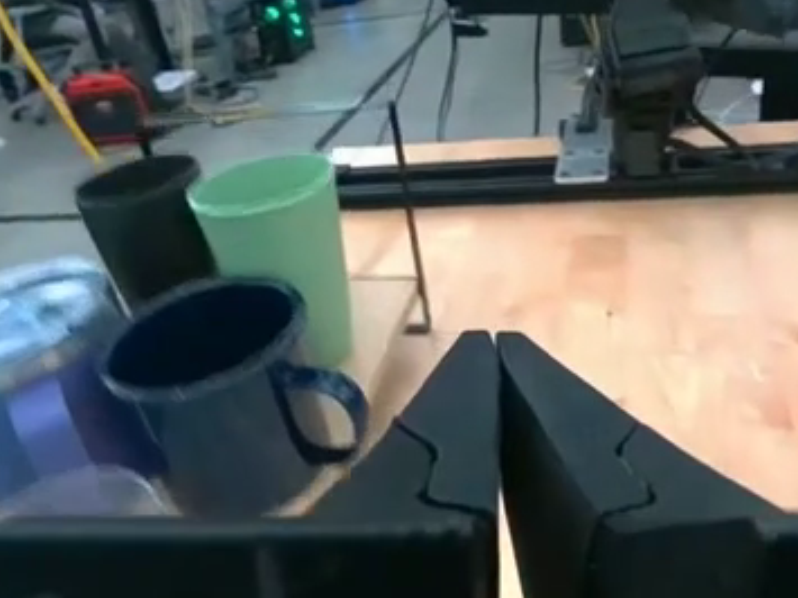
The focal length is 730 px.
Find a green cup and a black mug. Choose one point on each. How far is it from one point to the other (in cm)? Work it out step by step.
Green cup: pixel (291, 250), depth ≈ 40.1 cm
Black mug: pixel (221, 381), depth ≈ 31.2 cm
Offset across the image ≈ 5.7 cm
Depth offset = 40.1 − 31.2 = 8.9 cm
Distance = √(offset across the image² + depth offset²) = √(5.7² + 8.9²) = 10.6 cm
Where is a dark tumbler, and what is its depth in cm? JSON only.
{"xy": [149, 243], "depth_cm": 42.3}
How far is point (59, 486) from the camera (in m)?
0.287
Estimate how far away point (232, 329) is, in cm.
39.0
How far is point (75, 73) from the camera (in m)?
4.418
